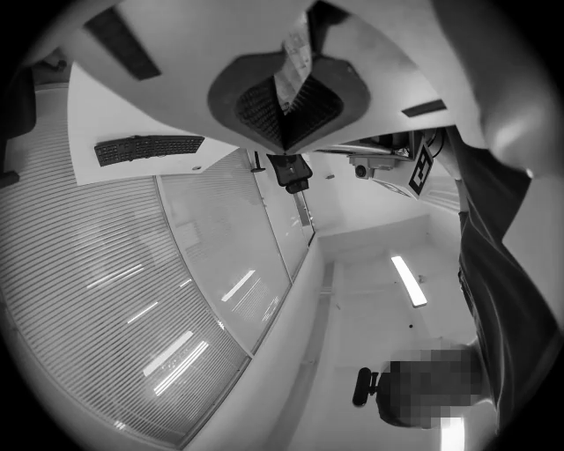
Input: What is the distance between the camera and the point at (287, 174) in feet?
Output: 5.7
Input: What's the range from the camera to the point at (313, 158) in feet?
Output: 9.3
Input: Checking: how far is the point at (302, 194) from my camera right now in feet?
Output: 10.5
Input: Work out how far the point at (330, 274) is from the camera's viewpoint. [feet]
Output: 10.4
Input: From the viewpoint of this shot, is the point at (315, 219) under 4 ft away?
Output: No
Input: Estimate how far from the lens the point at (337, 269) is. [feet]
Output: 10.6
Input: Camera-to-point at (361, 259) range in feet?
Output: 10.7
